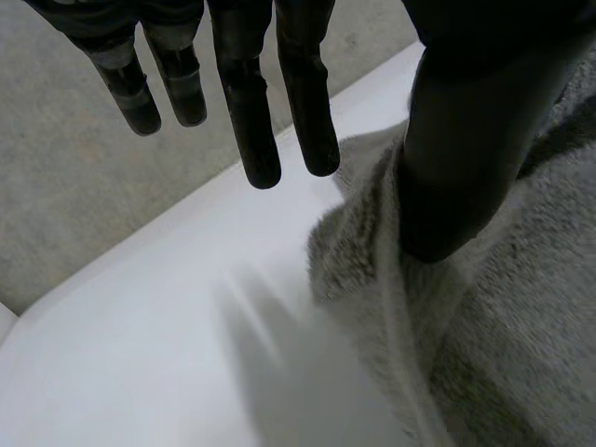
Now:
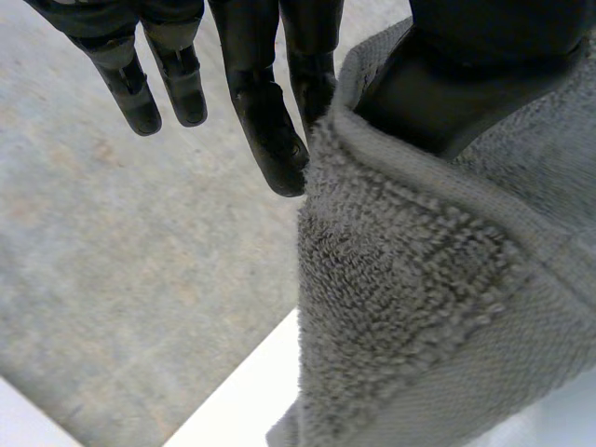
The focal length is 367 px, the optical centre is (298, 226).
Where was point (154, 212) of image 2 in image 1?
[54, 58]
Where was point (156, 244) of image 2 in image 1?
[56, 94]
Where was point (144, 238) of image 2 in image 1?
[42, 85]
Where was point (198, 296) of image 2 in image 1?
[100, 157]
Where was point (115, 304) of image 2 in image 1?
[6, 148]
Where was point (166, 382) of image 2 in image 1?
[60, 233]
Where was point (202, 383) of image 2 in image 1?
[97, 240]
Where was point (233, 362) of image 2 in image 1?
[131, 227]
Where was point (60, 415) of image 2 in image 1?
out of view
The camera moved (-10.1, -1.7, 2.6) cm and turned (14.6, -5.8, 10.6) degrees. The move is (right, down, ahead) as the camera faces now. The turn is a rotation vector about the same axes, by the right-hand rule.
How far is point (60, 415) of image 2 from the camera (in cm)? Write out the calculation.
Match in image 1: out of view, so can't triangulate
Depth by eye: about 53.8 cm
